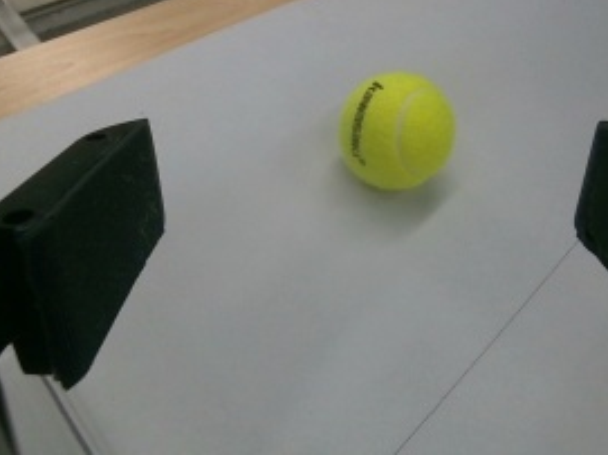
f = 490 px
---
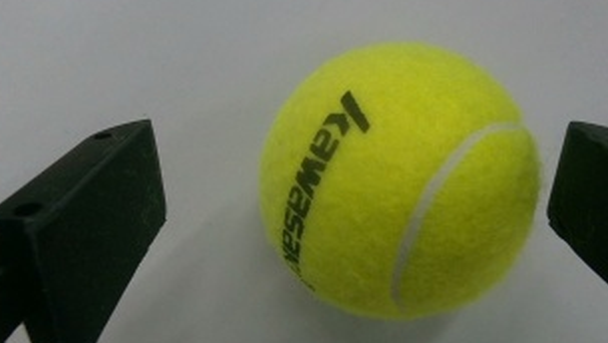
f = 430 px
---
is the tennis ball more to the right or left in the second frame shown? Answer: Right
